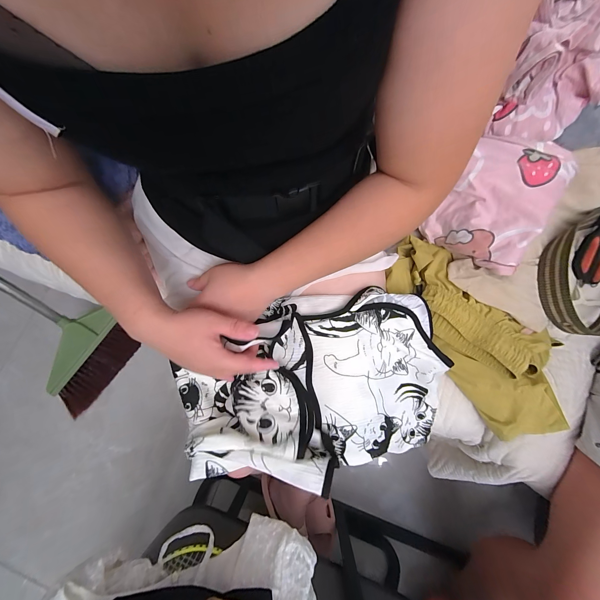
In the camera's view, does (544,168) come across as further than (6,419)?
No

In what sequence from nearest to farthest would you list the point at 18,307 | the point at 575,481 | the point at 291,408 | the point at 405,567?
the point at 291,408 < the point at 575,481 < the point at 405,567 < the point at 18,307

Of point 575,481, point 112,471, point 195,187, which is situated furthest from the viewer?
point 112,471

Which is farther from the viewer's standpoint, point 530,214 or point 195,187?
point 530,214

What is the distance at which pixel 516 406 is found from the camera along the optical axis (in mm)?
379

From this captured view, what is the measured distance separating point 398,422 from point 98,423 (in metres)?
0.91

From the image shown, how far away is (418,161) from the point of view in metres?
0.22

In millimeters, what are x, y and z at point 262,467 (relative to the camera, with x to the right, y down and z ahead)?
(-47, 206, 322)

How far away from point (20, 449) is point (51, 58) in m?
1.15

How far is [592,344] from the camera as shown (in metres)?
0.45

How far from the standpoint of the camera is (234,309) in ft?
1.03

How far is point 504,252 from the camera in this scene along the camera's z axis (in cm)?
37.3

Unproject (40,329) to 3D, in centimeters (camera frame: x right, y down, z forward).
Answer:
(-88.5, 10.0, 89.5)

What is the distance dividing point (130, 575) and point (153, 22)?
0.61 metres

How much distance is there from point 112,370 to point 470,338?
0.96m

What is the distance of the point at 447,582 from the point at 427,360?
2.320 feet

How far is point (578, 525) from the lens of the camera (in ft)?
1.21

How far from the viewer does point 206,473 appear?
0.34m

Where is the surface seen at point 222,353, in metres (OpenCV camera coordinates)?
(-0.086, 0.060, 0.292)

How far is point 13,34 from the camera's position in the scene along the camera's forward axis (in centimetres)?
12.5

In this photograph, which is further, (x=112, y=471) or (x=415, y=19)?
(x=112, y=471)

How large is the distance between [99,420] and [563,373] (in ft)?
3.81

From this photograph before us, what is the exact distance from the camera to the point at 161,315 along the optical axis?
27.4 centimetres
